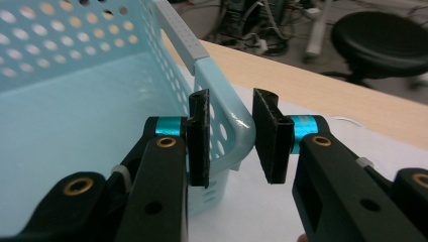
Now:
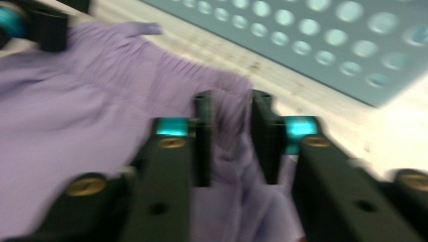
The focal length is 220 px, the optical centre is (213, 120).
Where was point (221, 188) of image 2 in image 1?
moved
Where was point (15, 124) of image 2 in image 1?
out of view
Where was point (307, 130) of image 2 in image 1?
moved
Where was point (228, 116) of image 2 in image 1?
moved
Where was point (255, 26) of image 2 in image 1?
out of view
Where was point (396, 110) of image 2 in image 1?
out of view
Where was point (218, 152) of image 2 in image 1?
moved
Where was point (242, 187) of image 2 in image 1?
moved
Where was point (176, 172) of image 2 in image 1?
on the gripper
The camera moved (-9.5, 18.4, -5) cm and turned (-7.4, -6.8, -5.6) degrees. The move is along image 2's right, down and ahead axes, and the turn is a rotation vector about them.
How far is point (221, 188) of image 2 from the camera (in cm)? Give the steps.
Match in image 1: it moved, so can't triangulate
Estimated depth ≈ 9.5 cm
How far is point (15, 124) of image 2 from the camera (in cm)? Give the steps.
Match in image 1: out of view, so can't triangulate
Estimated depth ≈ 11.2 cm
